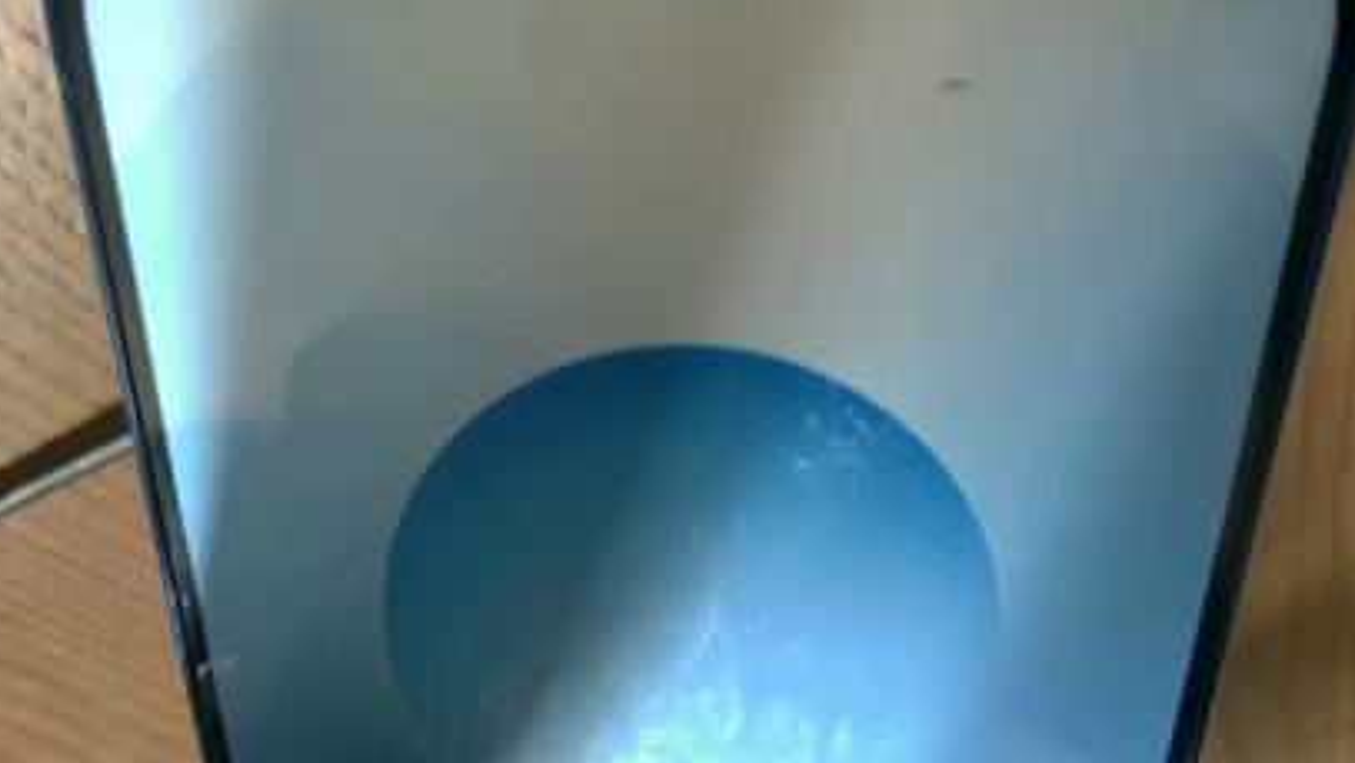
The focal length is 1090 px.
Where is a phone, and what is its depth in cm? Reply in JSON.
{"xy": [710, 261], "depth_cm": 6.4}
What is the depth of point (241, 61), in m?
0.06
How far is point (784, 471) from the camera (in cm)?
6.9
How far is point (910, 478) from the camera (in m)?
0.07
